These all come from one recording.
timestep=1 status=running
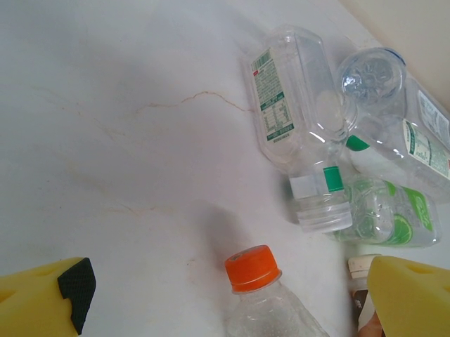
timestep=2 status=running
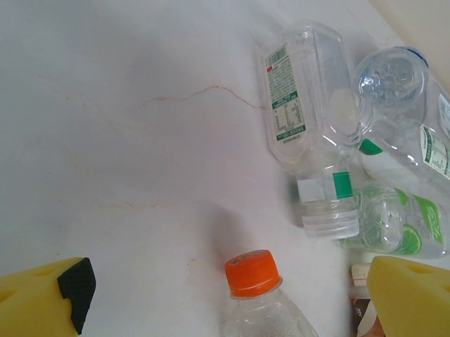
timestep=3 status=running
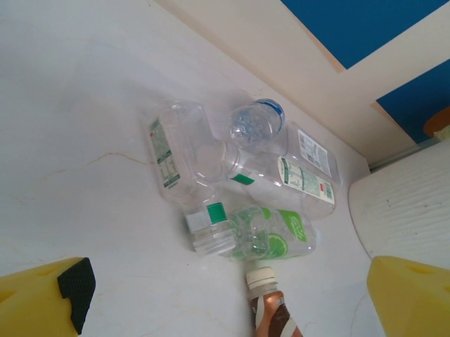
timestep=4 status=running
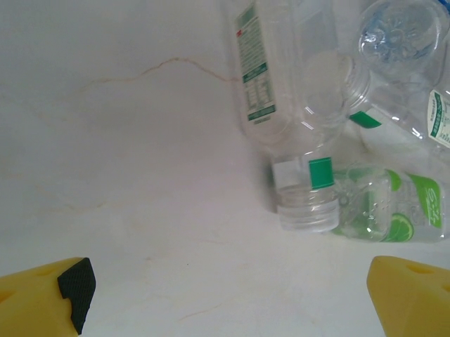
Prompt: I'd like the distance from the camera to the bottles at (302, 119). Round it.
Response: 16 centimeters

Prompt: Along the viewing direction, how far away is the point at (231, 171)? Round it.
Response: 19 centimeters

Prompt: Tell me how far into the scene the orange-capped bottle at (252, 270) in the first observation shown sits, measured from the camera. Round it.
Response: 16 centimeters

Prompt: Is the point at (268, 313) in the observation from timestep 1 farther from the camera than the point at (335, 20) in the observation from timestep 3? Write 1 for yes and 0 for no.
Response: 0

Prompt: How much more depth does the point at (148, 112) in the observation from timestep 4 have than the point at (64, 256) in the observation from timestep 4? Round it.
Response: 3 centimeters

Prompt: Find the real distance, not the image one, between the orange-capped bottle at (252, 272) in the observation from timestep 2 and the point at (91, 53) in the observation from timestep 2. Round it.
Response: 16 centimeters

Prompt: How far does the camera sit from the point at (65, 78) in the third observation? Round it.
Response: 27 centimeters

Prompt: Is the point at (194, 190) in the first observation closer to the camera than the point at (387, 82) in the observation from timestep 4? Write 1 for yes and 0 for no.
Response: 1

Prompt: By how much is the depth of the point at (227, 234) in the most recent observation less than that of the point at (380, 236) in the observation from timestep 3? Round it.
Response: 35 centimeters

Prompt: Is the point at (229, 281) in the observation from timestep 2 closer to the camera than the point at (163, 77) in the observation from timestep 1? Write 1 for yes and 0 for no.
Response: 1

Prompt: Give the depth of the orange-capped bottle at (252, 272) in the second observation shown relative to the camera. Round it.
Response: 15 centimeters

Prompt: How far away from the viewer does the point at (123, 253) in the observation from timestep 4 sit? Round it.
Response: 16 centimeters

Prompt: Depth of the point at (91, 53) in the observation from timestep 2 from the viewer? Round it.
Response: 16 centimeters

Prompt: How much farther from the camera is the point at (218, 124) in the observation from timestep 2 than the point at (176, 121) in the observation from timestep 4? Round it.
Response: 3 centimeters

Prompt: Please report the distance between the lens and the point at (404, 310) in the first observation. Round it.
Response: 8 centimeters

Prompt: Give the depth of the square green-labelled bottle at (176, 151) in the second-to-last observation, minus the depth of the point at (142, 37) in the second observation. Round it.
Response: 8 centimeters

